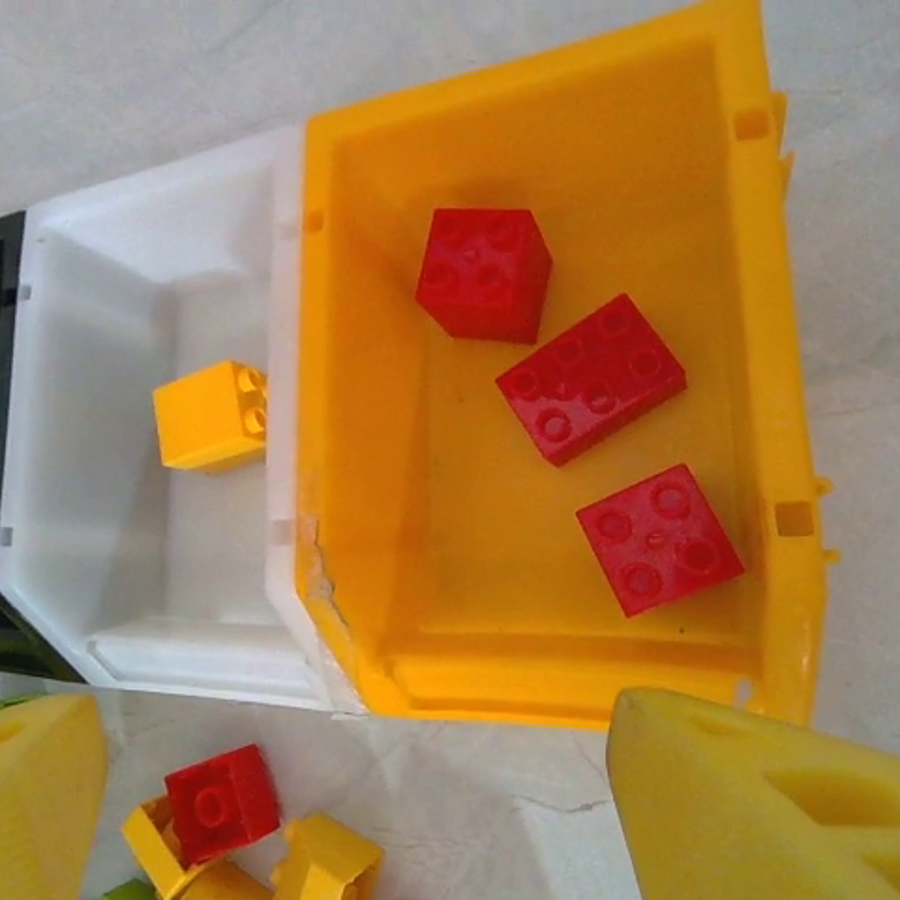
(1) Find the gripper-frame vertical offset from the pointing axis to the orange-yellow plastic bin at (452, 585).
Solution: Down 0.083 m
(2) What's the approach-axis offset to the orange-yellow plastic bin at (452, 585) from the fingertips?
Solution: About 0.143 m
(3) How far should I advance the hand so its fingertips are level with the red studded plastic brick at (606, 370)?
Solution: About 0.146 m
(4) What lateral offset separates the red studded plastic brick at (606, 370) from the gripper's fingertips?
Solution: Right 0.079 m
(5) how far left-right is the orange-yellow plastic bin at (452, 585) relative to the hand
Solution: Right 0.036 m
